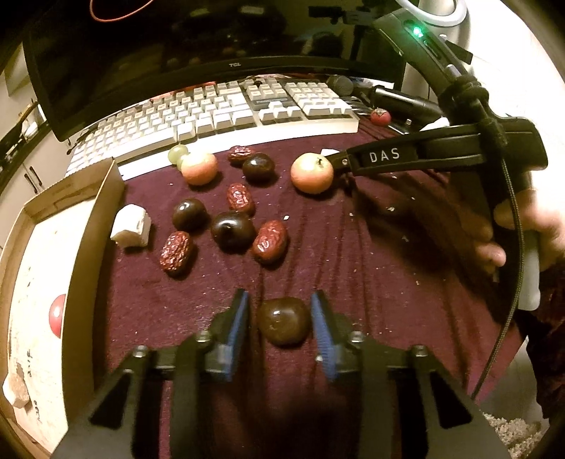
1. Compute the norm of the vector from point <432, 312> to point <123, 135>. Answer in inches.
They're about 15.1 in apart.
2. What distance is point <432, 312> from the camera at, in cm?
Estimated at 11.8 cm.
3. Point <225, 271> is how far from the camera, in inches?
5.4 in or so.
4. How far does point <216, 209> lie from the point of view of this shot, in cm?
Approximately 17.0 cm.
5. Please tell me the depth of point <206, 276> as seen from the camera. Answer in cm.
Point <206, 276> sits about 13.5 cm away.
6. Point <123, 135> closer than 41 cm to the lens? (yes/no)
Yes
